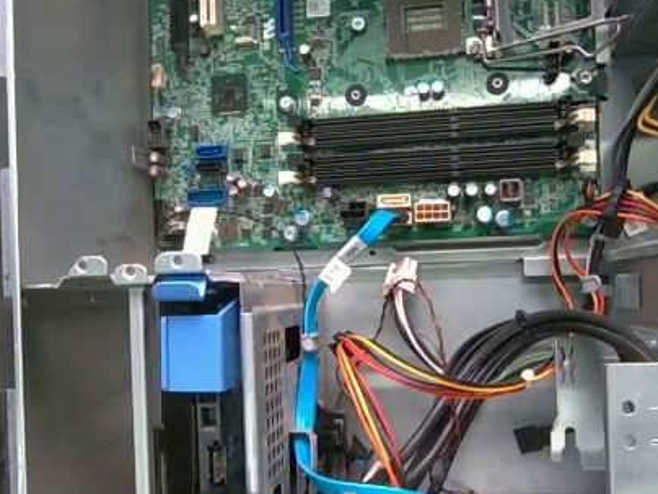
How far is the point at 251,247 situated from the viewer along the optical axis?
36.3 centimetres

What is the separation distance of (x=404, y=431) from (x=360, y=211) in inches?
4.86

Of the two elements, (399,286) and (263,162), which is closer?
(399,286)

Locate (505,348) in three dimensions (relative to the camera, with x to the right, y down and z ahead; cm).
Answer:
(8.4, 4.8, 30.3)

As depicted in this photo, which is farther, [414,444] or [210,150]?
[210,150]

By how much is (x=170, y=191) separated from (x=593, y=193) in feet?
0.753

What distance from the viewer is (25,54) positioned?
0.910 feet

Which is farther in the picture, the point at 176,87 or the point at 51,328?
the point at 176,87

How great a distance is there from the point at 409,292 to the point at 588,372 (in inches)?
3.88

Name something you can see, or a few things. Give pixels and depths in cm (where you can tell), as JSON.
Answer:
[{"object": "dark narrow strip", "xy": [204, 455], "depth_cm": 22.1}, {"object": "looping blue flat cable", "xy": [308, 393]}]

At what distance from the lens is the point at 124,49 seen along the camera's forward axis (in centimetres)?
35.9

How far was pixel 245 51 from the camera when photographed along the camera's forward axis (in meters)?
0.371

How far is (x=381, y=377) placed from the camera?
1.162ft

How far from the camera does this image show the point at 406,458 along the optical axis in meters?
0.286

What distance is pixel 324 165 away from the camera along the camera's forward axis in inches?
13.88

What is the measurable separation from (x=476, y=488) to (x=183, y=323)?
0.213 meters

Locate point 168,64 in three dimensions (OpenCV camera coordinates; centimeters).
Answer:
(-9.3, -10.6, 37.9)

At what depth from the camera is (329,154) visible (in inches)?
13.94
